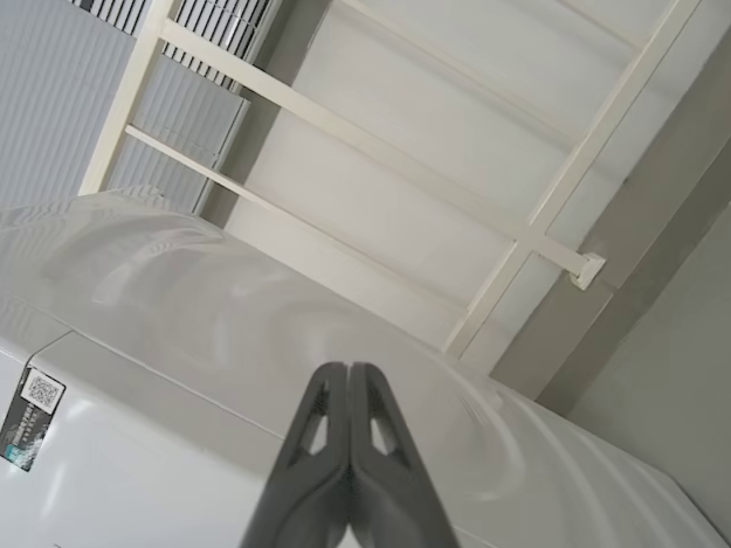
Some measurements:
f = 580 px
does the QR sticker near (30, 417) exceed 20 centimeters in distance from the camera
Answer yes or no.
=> Yes
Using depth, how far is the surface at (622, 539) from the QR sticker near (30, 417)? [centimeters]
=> Approx. 44.2 centimeters
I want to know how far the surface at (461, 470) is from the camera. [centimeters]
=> Approx. 43.0 centimeters
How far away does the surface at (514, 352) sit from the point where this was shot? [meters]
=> Approx. 1.196 meters
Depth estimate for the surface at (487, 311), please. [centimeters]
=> Approx. 112.5 centimeters
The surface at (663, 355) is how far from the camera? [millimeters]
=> Approx. 993 millimeters
